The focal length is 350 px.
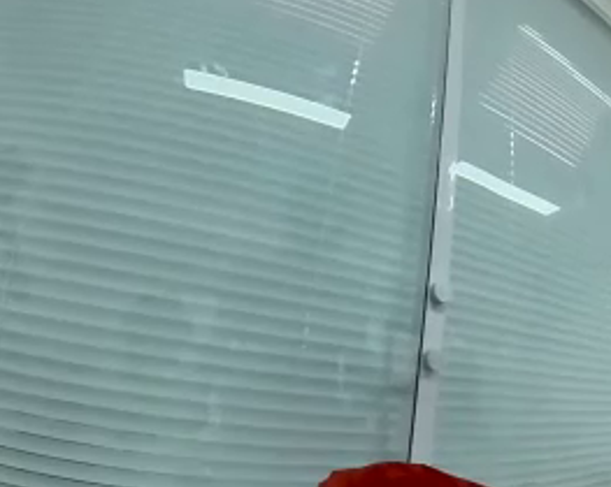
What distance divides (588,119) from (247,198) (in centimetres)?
84.1

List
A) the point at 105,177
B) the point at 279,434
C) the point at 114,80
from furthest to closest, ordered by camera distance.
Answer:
the point at 114,80
the point at 105,177
the point at 279,434

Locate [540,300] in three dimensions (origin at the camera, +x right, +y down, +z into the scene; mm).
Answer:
(399, 83, 508)

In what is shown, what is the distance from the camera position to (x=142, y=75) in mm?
494

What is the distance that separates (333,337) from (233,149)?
0.915 feet

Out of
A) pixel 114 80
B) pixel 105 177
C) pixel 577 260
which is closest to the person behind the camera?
pixel 105 177

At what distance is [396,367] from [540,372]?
276mm

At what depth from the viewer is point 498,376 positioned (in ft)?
1.476

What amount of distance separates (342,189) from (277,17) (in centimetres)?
32.4

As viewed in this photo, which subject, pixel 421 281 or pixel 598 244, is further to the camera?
pixel 598 244

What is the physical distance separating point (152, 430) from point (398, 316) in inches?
13.34

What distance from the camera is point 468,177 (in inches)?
21.45

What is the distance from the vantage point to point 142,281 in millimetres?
414

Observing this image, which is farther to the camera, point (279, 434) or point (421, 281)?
point (421, 281)

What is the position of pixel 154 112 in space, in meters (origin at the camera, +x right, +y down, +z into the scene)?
(-0.203, -0.178, 0.480)

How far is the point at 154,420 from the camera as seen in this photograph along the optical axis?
366mm

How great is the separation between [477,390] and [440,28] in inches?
27.41

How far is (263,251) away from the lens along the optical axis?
45.1 centimetres

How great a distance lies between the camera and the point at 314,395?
40.6cm

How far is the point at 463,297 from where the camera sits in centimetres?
47.7

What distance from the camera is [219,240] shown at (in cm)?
44.6

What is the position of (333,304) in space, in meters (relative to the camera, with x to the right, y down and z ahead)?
(0.034, 0.078, 0.447)

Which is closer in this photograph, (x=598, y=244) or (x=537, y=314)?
(x=537, y=314)
